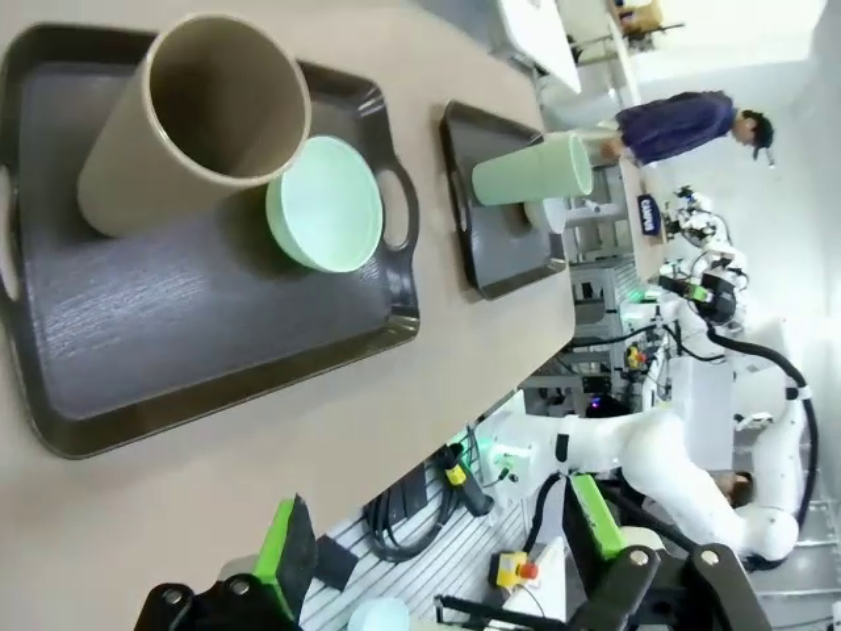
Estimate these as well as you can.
gripper aperture needed for the pale green tumbler located at (547, 170)?
A. 7.4 cm
B. 14.3 cm
A.
